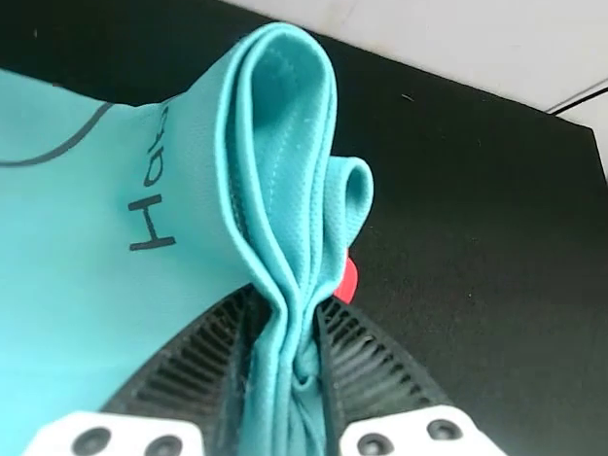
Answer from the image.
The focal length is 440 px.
Input: i need the depth for the spot at 488,325
Output: 25.8 centimetres.
Input: Quick one: depth of the spot at 219,348?
Output: 10.1 centimetres.
Input: Which object has the greater depth, the spot at 109,86 or the spot at 556,207?
Output: The spot at 556,207.
